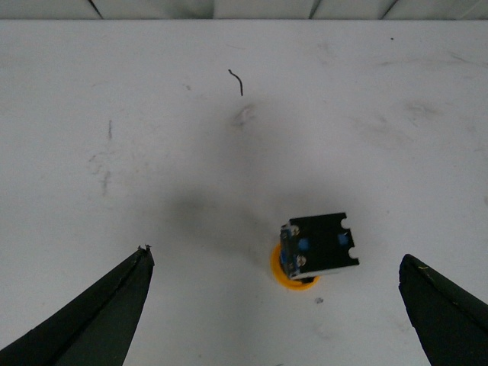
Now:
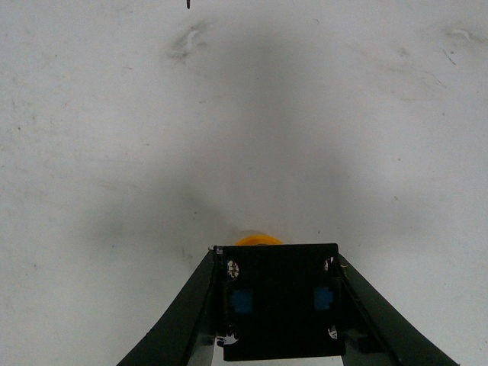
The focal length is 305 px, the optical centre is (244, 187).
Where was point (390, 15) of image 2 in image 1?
[371, 97]
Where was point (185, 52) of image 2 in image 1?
[242, 122]
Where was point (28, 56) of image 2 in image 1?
[141, 127]
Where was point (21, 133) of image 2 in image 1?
[138, 174]
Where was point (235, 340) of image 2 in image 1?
[305, 261]
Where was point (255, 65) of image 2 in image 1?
[287, 129]
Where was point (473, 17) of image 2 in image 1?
[425, 97]
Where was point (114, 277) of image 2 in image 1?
[204, 266]
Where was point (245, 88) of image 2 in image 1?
[282, 144]
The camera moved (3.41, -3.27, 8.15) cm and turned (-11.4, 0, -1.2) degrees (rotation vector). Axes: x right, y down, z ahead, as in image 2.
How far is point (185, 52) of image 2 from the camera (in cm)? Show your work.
In image 1: (242, 122)
Lens distortion: small
Without the rotation = (242, 122) rotated by (11.4, 0, 1.2) degrees = (244, 55)
Disparity in x = 244 − 185 = 59 px
Pixels from centre = 244 − 244 = 0 px
Depth = (focal length × move right − pixels from centre × move ahead) ÷ disparity = (305 × 3.41 − 0 × 8.15) ÷ 59 = (1040.05 − 0) ÷ 59 = 1040.05 ÷ 59 = 17.6 cm
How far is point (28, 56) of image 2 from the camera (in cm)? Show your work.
In image 1: (141, 127)
Lens distortion: small
Without the rotation = (141, 127) rotated by (11.4, 0, 1.2) degrees = (137, 58)
Disparity in x = 137 − 28 = 109 px
Pixels from centre = 137 − 244 = -107 px
Depth = (focal length × move right − pixels from centre × move ahead) ÷ disparity = (305 × 3.41 − (-107) × 8.15) ÷ 109 = (1040.05 − (-872.05)) ÷ 109 = 1912.1 ÷ 109 = 17.5 cm
